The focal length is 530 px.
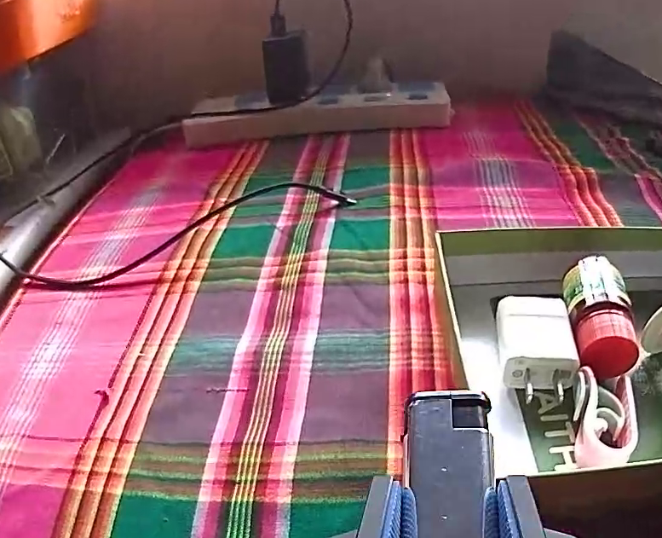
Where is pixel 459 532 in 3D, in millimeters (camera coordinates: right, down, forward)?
(27, 57, 101)

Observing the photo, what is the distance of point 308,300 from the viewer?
0.923ft

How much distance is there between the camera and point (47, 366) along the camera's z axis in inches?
10.59

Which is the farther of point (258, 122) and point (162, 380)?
point (258, 122)

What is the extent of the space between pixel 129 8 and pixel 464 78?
0.40 metres

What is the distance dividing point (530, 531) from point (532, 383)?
0.442 feet

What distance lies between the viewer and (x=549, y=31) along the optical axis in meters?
0.51

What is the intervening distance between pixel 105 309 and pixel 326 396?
16.1cm

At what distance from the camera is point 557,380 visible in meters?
0.20

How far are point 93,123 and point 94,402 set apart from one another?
46.5 centimetres

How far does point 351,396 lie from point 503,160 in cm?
25.1

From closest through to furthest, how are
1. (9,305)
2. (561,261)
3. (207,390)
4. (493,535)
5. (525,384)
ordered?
1. (493,535)
2. (525,384)
3. (207,390)
4. (561,261)
5. (9,305)

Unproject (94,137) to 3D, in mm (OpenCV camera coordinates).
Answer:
(-292, -166, 584)

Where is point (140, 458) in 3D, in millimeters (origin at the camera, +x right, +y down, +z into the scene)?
(-87, 78, 211)

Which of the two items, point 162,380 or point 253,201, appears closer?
point 162,380

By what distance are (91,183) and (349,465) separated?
15.98 inches

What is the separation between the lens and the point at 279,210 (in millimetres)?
370

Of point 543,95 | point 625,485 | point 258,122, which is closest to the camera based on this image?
point 625,485

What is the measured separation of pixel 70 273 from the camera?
0.34m

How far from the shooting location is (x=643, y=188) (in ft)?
1.18

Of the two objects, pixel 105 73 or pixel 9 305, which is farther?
pixel 105 73

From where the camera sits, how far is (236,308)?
0.943 feet

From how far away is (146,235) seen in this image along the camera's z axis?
36.7cm
